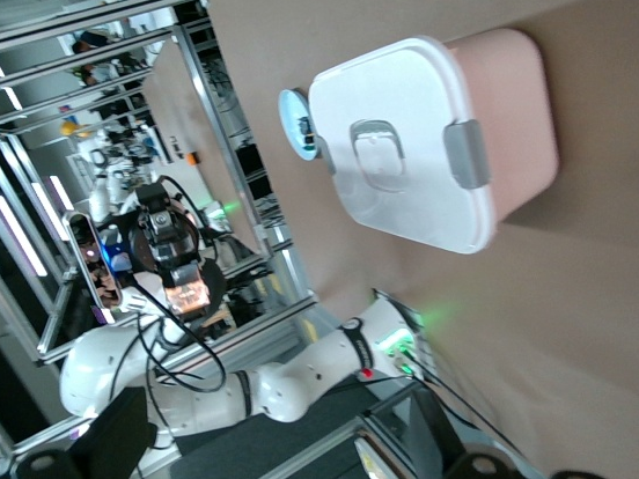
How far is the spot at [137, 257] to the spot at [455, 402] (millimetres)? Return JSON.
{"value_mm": 833}

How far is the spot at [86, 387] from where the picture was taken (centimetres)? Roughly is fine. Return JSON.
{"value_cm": 73}

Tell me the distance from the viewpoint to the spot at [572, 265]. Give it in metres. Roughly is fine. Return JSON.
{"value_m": 0.57}

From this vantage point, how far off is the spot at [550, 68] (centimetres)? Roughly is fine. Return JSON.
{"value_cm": 48}

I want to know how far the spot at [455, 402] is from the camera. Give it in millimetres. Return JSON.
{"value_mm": 1033}

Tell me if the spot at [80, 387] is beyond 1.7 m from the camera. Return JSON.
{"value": false}

